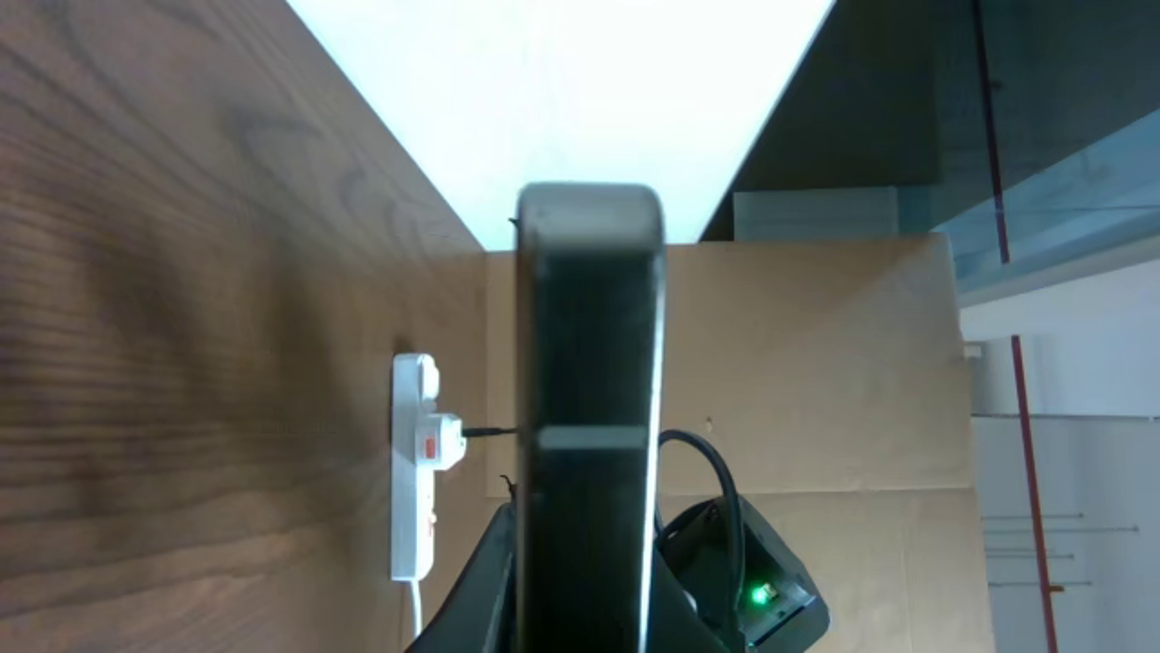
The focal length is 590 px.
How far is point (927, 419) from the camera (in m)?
0.924
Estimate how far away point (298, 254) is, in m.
0.380
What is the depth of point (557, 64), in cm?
45.8
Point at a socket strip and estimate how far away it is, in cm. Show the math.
Position in the image: (419, 479)
Edge pixels: (427, 354), (427, 572)
Apparent span = 572 − 354 = 218 px
Physical span ≈ 20.3 cm
Distance from the camera = focal length × physical span ÷ apparent span = 590 × 20.3 ÷ 218 = 54.9 cm
